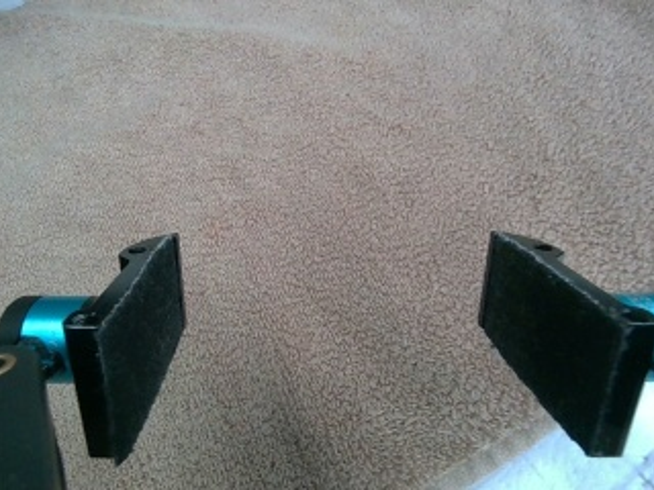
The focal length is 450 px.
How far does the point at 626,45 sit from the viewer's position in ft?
0.740

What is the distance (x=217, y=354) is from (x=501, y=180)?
0.427 ft

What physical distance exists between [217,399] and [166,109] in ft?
0.474

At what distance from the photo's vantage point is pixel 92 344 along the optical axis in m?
0.064

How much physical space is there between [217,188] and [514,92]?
14.1 cm

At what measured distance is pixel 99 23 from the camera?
0.852ft

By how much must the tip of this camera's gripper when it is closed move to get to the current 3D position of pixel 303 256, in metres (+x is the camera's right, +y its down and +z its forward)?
(-0.007, -0.002, 0.055)

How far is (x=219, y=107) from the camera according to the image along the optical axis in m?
0.211

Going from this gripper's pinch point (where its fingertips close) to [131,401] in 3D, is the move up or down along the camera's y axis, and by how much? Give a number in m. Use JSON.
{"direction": "down", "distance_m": 0.020}

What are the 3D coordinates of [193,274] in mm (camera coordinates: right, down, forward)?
(-51, 11, 167)

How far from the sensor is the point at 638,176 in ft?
0.616

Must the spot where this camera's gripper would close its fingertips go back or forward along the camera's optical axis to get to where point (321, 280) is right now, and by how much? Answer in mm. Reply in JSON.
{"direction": "forward", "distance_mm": 50}

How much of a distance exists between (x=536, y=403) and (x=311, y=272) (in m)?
0.083

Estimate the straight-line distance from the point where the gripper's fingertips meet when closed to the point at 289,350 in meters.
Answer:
0.049

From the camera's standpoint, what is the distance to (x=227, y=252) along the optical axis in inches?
6.69

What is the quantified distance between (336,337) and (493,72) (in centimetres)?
15.2

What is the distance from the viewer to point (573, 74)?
21.6cm

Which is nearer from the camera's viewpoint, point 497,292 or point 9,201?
point 497,292

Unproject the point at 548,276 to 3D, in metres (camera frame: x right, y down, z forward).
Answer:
(0.040, 0.006, 0.085)

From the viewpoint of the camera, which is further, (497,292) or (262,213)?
(262,213)

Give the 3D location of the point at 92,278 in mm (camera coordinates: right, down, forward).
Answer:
(-92, 13, 167)

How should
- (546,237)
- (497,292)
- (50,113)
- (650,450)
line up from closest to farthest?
(497,292), (650,450), (546,237), (50,113)

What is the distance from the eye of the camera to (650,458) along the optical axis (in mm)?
134

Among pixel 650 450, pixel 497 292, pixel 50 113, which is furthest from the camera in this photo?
pixel 50 113

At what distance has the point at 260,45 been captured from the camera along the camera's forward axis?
0.772 feet

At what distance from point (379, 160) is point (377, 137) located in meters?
0.013

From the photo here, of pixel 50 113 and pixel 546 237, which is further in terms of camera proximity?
pixel 50 113
